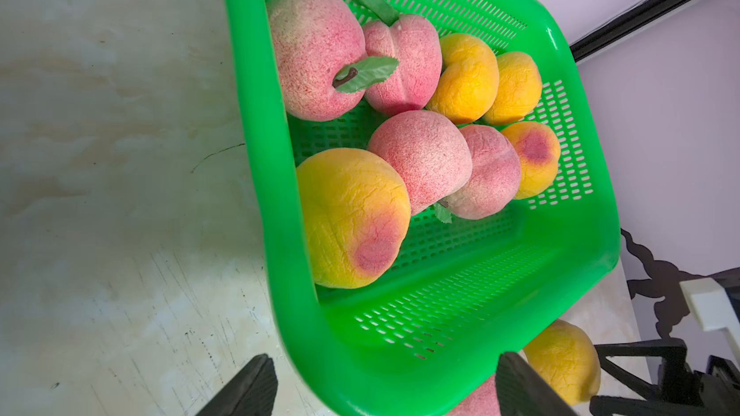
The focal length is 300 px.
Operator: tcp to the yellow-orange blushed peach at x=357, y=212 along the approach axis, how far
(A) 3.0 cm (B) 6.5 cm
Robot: B
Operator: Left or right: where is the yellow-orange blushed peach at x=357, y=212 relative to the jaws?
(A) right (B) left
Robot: B
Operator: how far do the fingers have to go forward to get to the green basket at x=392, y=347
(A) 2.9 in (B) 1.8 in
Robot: B
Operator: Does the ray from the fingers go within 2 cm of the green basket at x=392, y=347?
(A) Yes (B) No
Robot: B
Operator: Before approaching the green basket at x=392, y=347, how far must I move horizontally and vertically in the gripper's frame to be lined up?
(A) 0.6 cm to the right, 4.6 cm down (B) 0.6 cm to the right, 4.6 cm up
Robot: A
